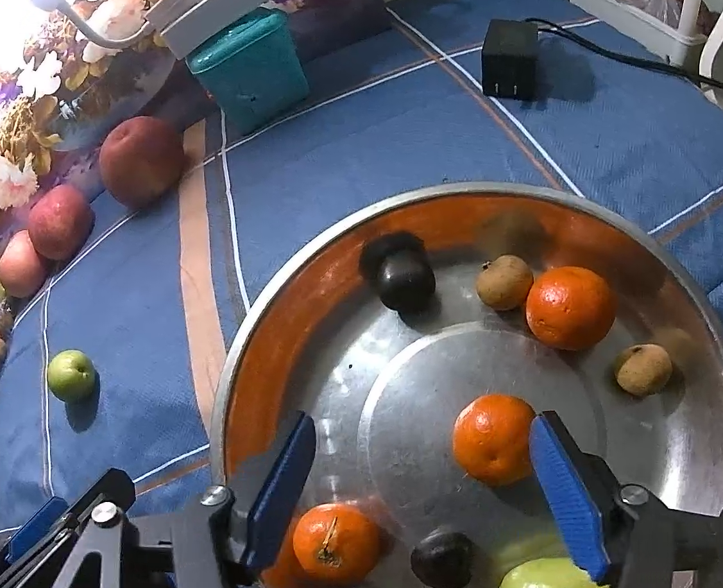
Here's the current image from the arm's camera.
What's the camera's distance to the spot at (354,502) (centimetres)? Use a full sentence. From the lens, the spot at (354,502) is about 16.0 cm away.
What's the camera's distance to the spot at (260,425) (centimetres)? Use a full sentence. From the lens, the spot at (260,425) is about 17.2 cm away.
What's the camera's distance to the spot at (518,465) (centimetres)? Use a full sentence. From the lens, the spot at (518,465) is about 12.5 cm away.
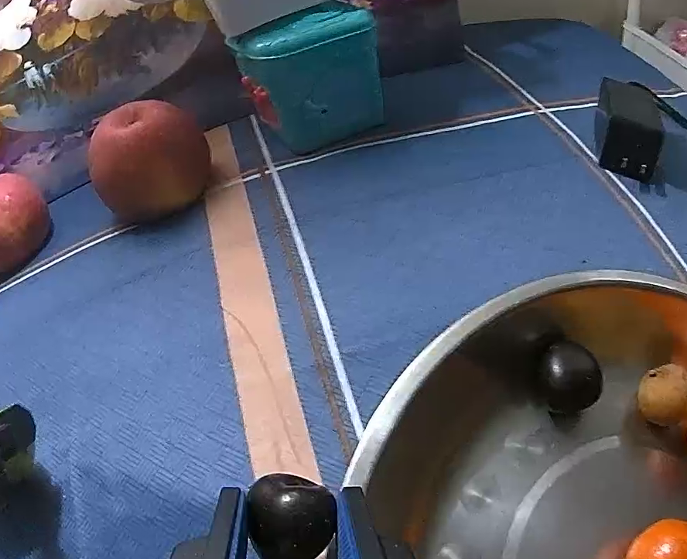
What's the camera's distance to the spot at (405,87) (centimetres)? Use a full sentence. From the lens, the spot at (405,87) is about 34.1 cm away.
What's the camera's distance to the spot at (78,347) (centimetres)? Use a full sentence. From the lens, the spot at (78,347) is about 22.6 cm away.
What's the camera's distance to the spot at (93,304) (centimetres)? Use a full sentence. From the lens, the spot at (93,304) is about 24.4 cm away.
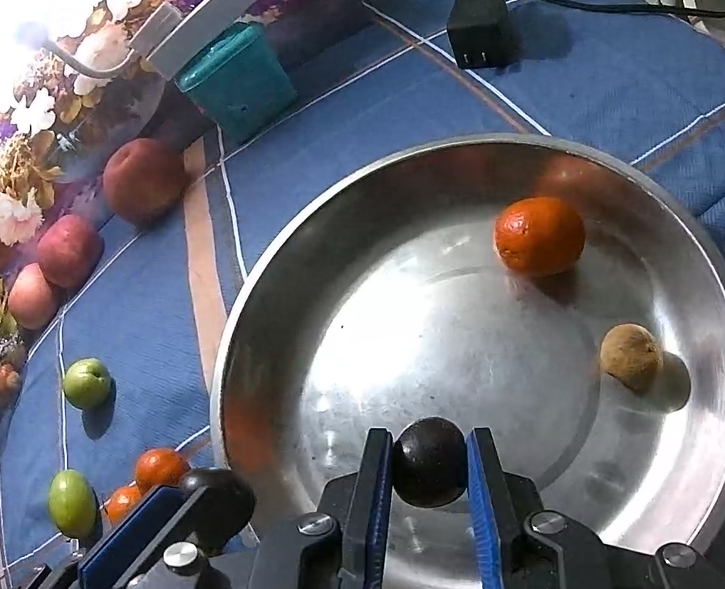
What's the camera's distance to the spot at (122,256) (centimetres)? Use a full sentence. From the lens, the spot at (122,256) is about 36.5 cm away.
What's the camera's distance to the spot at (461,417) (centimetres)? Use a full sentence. From the lens, the spot at (461,417) is about 17.6 cm away.
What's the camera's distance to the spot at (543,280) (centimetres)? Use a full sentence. From the lens, the spot at (543,280) is about 18.6 cm away.
